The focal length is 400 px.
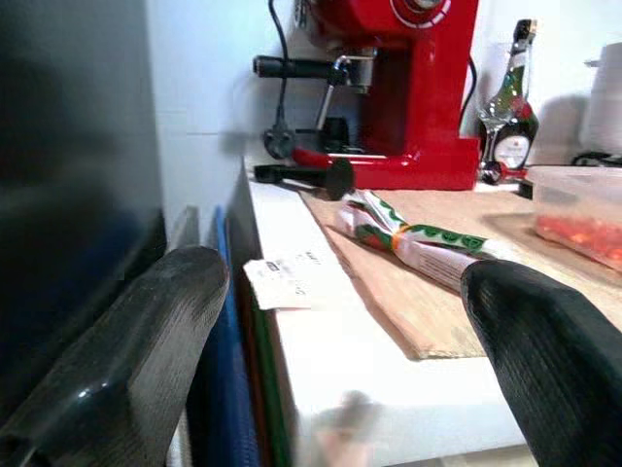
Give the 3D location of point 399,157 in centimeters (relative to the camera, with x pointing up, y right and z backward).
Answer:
(10.5, 11.7, -52.7)

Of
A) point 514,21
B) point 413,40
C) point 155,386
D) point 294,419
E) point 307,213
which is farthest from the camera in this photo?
point 514,21

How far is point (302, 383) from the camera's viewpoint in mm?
167

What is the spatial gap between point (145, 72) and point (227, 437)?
471mm

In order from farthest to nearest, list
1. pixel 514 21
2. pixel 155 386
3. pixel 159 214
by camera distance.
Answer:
pixel 514 21
pixel 159 214
pixel 155 386

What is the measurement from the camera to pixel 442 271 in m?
0.251

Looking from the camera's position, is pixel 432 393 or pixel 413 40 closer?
pixel 432 393

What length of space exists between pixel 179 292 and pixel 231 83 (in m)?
0.639

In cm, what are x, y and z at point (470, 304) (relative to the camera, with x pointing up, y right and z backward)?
(-1.7, 3.9, -9.8)

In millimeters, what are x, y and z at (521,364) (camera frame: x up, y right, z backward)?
(-25, 41, -77)

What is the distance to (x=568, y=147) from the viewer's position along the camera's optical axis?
2.690ft

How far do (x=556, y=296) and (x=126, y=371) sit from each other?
7.4cm

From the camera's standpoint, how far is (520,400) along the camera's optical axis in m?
0.078

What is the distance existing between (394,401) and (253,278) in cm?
11.5

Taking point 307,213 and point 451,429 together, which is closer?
point 451,429

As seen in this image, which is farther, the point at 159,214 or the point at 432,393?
the point at 159,214

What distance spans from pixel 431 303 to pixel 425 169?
33.4cm

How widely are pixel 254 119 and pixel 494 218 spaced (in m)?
0.428

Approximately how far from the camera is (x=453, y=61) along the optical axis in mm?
500

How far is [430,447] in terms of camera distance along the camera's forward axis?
17.4 centimetres

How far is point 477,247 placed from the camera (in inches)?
9.19

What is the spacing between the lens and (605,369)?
0.194 feet

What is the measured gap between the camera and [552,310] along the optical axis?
7.0 centimetres
